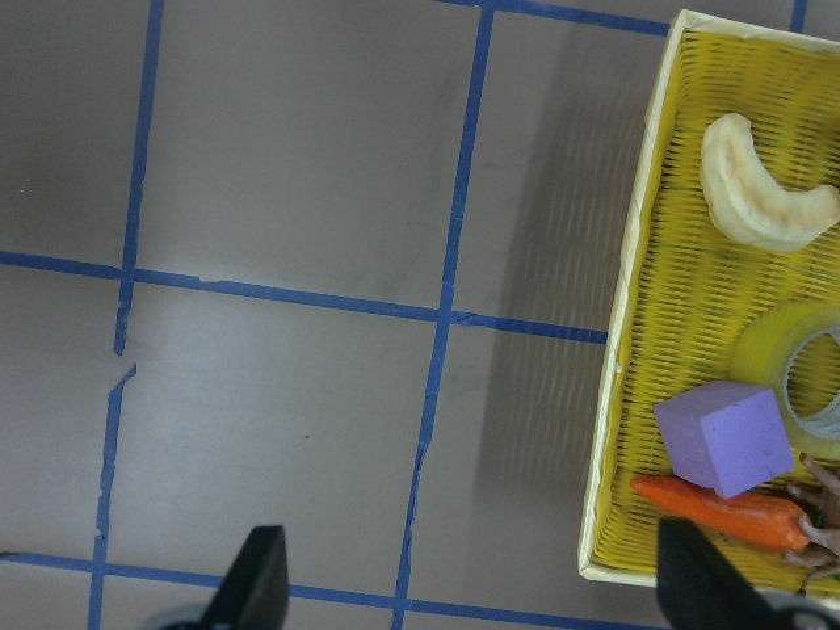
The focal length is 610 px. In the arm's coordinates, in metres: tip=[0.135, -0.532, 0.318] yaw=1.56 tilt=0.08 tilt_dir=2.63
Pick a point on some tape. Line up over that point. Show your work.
Tape: pixel (768, 348)
Going straight down, the gripper lands at: (426, 377)
Offset right in the picture ≈ 0.243 m
Offset up in the picture ≈ 0.022 m
Picture right, in the arm's axes = (cos(yaw), sin(yaw)) = (cos(1.56), sin(1.56)) = (0.011, 1.000)
Picture up, in the arm's axes = (-sin(yaw), cos(yaw)) = (-1.000, 0.011)
Move = offset right * picture right + offset up * picture up = 0.243 * (0.011, 1.000) + 0.022 * (-1.000, 0.011) = (-0.019, 0.243) m
New position = tip + move = (0.135, -0.532) + (-0.019, 0.243) = (0.116, -0.289) m
Length of the move = sqrt((-0.019)^2 + 0.243^2) = 0.244 m
Lined up before the move (within 0.02 m)? 0.244 >= 0.02, so no
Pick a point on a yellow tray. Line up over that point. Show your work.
Yellow tray: pixel (692, 288)
Going straight down, the gripper lands at: (426, 377)
Offset right in the picture ≈ 0.206 m
Offset up in the picture ≈ 0.065 m
Picture right, in the arm's axes = (cos(yaw), sin(yaw)) = (cos(1.56), sin(1.56)) = (0.011, 1.000)
Picture up, in the arm's axes = (-sin(yaw), cos(yaw)) = (-1.000, 0.011)
Move = offset right * picture right + offset up * picture up = 0.206 * (0.011, 1.000) + 0.065 * (-1.000, 0.011) = (-0.063, 0.207) m
New position = tip + move = (0.135, -0.532) + (-0.063, 0.207) = (0.072, -0.325) m
Length of the move = sqrt((-0.063)^2 + 0.207^2) = 0.216 m
Lined up before the move (within 0.02 m)? 0.216 >= 0.02, so no
